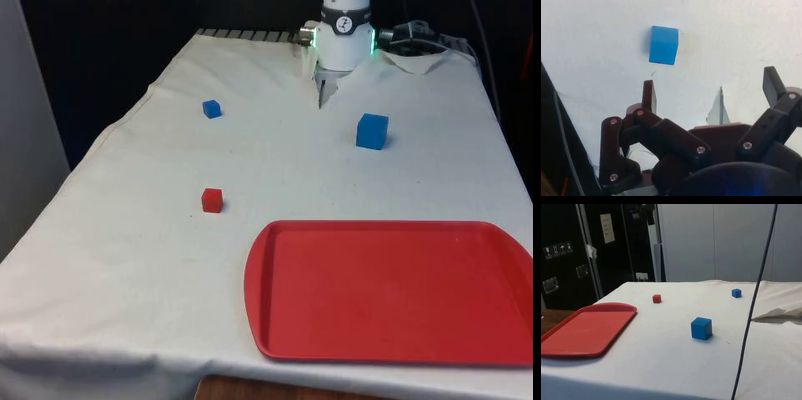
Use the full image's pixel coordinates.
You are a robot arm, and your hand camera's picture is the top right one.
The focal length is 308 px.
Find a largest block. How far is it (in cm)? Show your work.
Position in the image: (663, 45)
Edges: (662, 63), (665, 27)
Size in the image = sqrt((665 - 662)**2 + (63 - 27)**2) = 36 px
True size ~ 6.7 cm
Distance from the camera = focal length * true size / size in the image = 308 * 6.7 / 36 = 57.3 cm
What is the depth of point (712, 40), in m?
0.60
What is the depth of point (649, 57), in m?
0.58
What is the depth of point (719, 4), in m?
0.55
